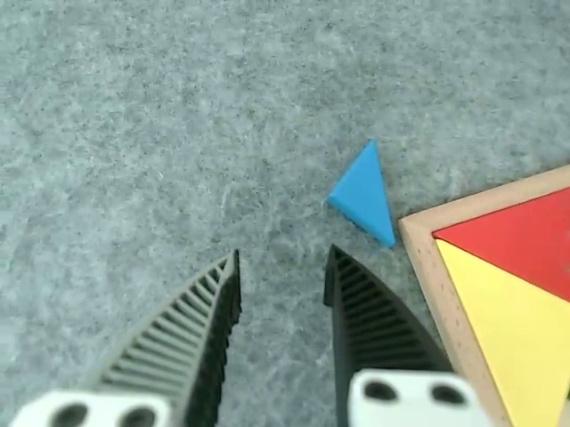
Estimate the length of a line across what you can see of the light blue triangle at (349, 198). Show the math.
Physical size ~ 2.4 cm
Opposite edges: (329, 203), (386, 192)
Apparent size = sqrt((386 - 329)**2 + (203 - 192)**2) = 58 px
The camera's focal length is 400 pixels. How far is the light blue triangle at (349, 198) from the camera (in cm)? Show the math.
Distance from the camera = focal length * physical size / apparent size = 400 * 2.4 / 58 = 16.6 cm
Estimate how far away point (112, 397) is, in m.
0.073
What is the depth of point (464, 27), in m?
0.201
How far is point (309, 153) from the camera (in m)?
0.173
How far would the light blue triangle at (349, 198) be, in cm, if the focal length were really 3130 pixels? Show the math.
Distance from the camera = focal length * physical size / apparent size = 3130 * 2.4 / 58 = 129.5 cm
